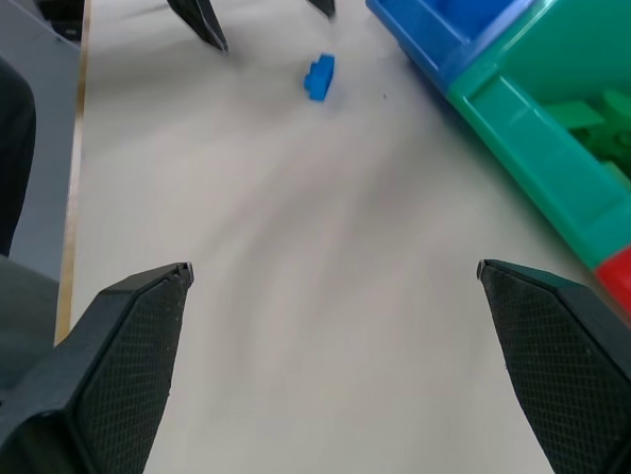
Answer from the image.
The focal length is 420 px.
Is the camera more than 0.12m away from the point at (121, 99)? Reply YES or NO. YES.
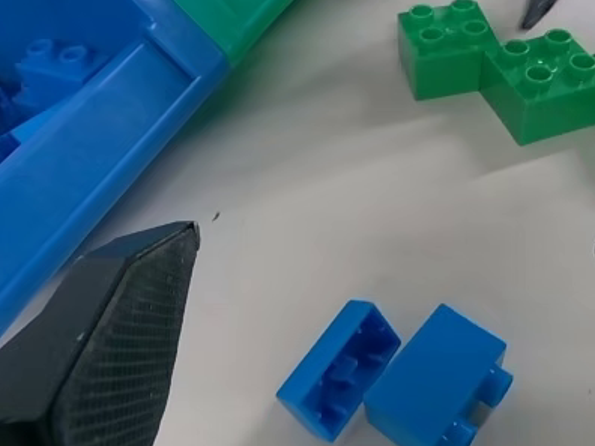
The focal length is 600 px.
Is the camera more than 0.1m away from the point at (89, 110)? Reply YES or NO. YES.
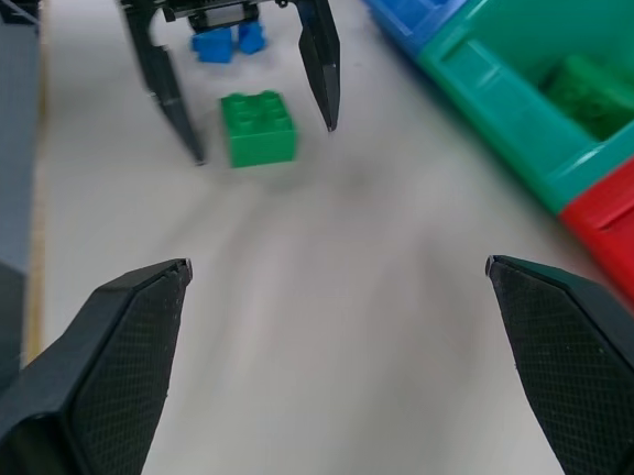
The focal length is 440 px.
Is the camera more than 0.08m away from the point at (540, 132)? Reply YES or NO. YES.
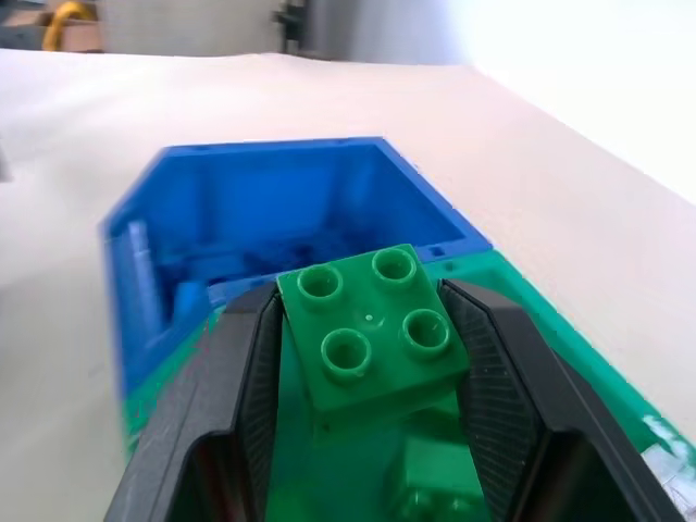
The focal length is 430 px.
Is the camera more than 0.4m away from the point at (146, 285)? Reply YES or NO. NO.
